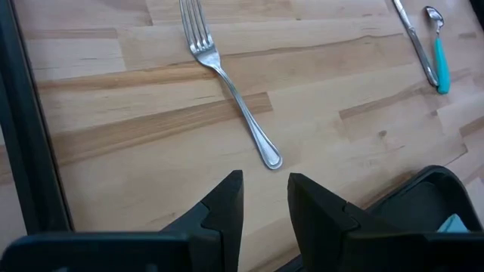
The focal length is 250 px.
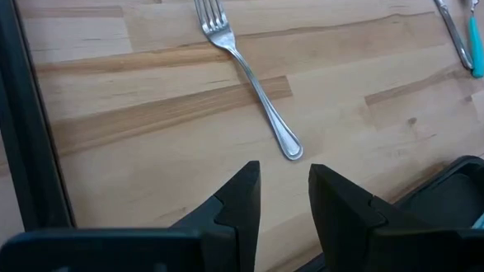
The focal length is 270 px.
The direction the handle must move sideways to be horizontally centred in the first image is left.
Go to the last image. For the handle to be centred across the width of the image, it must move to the left.
